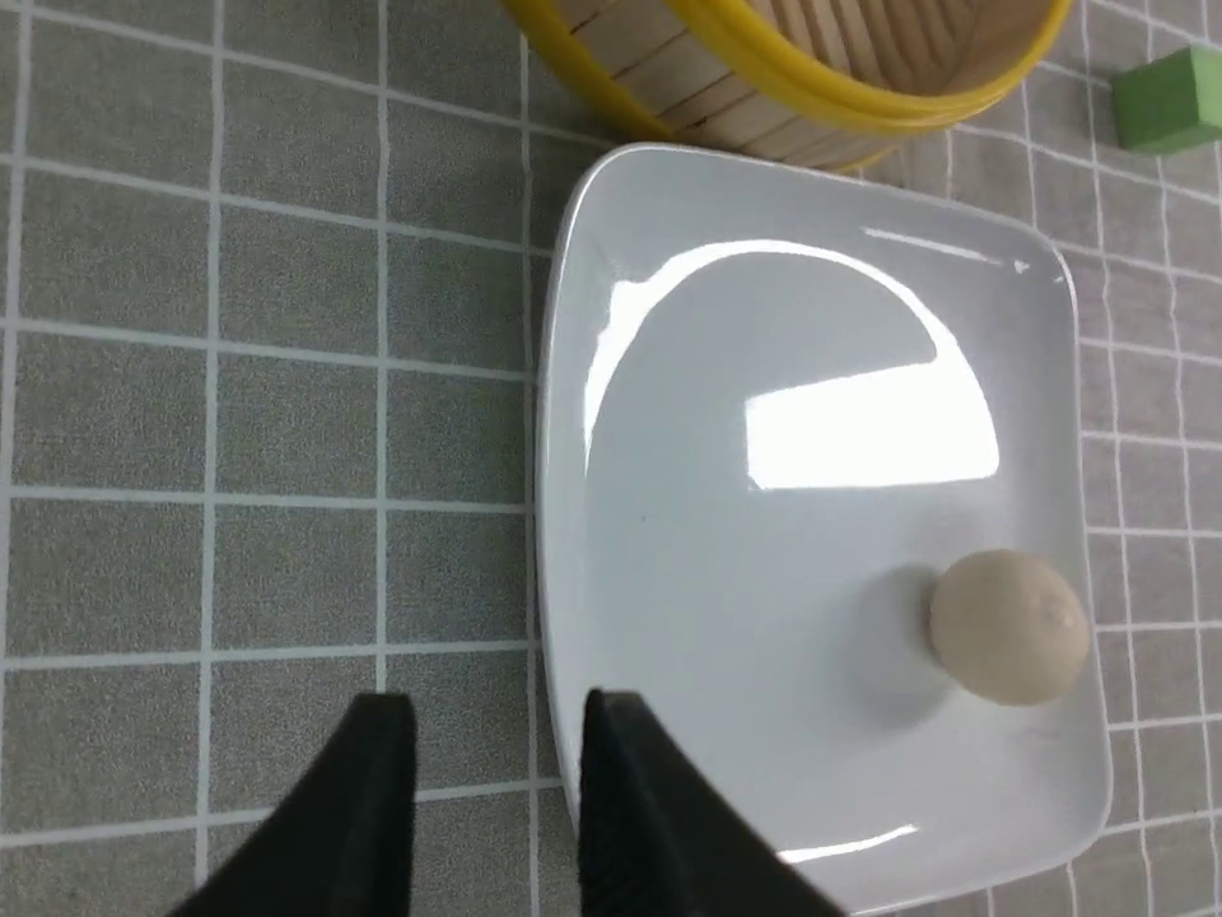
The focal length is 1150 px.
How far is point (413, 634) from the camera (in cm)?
31.9
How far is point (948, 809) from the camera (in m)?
0.398
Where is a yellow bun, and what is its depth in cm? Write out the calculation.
Location: (1006, 613)
Opposite edges: (957, 680), (1060, 576)
Span in pixels = sqrt((1060 - 957)^2 + (680 - 576)^2) = 146 px
True span: about 4.8 cm
Depth = focal length * true span / span in pixels = 1150 * 4.8 / 146 = 37.8 cm
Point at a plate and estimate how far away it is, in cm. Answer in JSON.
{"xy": [808, 373], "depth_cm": 38.9}
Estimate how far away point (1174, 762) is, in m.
0.489
